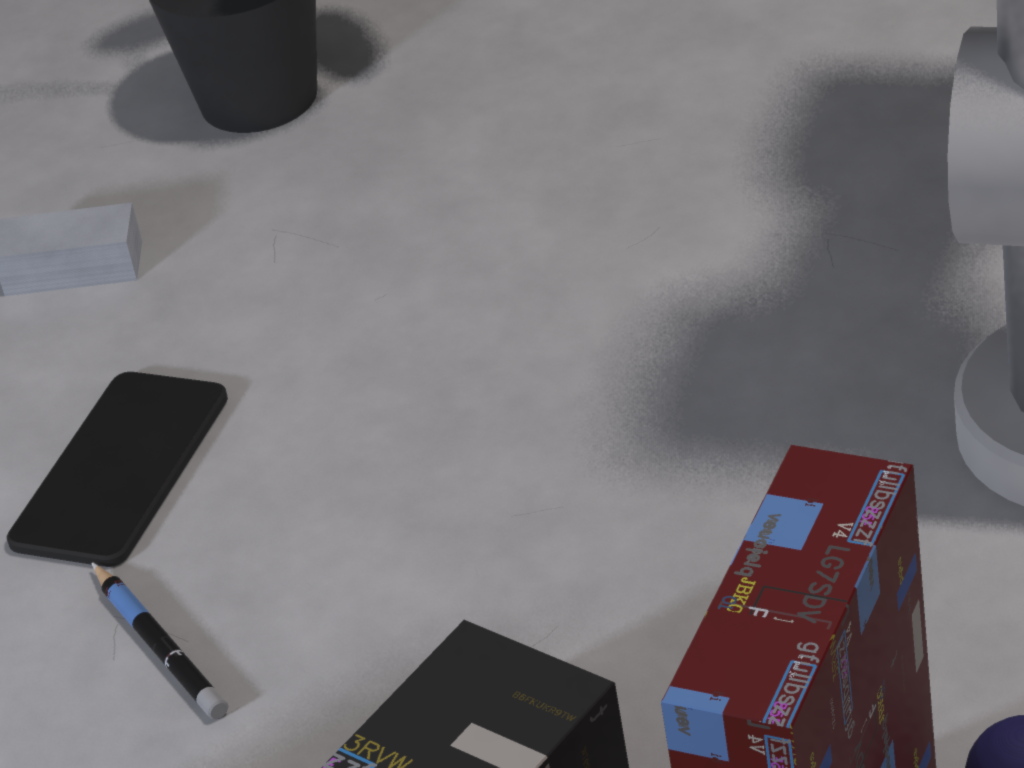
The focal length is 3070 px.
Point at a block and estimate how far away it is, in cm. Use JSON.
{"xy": [69, 249], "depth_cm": 181.8}
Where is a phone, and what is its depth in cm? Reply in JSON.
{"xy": [117, 469], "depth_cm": 168.6}
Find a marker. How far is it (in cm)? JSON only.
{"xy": [162, 644], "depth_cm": 156.8}
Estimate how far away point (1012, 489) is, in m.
1.57
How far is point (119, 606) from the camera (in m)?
1.60
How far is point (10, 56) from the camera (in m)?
2.05
